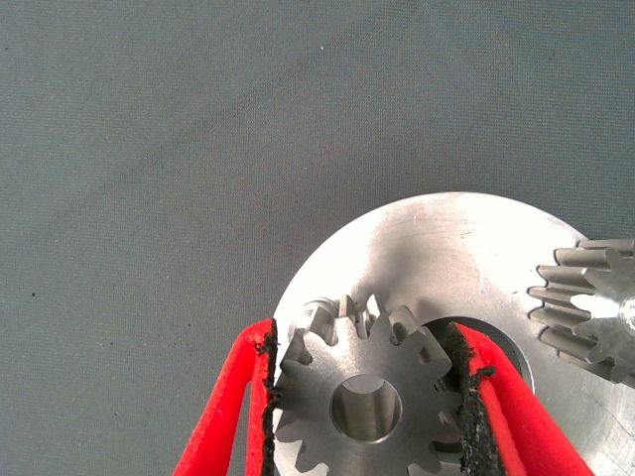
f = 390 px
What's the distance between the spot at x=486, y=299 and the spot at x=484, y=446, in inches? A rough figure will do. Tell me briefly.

3 inches or so.

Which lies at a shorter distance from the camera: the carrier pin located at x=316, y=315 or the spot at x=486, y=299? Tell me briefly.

The closer one is the carrier pin located at x=316, y=315.

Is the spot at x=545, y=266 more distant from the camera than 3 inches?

yes

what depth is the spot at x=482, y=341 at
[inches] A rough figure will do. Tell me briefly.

Roughly 3 inches from the viewpoint.

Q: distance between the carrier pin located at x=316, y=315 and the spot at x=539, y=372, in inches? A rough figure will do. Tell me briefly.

3 inches

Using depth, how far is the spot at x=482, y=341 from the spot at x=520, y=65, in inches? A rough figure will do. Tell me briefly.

It's about 4 inches.

